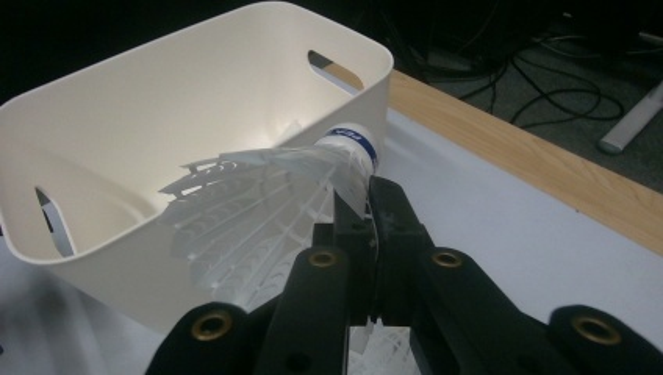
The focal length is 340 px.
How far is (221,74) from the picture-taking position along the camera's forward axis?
1.137 feet

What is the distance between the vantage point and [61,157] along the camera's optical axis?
28.4 cm

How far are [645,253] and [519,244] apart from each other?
0.10m

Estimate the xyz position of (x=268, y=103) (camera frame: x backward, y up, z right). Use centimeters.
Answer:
(-39.9, 9.8, -7.4)

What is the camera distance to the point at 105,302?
0.20m

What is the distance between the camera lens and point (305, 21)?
316 mm

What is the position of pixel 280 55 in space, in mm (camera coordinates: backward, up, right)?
(-362, 141, -54)

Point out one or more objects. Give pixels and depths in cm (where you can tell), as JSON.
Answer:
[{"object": "white bin", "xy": [157, 110], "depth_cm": 32.4}, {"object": "shuttlecock", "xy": [266, 194]}]

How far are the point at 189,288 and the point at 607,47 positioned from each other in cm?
196.4

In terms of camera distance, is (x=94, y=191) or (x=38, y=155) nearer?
(x=38, y=155)

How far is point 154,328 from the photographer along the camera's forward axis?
0.24 meters

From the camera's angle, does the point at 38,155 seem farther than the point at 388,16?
No

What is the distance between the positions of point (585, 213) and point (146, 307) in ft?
1.32

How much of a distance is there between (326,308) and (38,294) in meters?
0.37

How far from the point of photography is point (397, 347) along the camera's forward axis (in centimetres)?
25.8

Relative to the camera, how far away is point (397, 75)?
0.53m

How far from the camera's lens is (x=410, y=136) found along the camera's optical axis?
407mm

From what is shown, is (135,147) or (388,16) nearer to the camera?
(135,147)
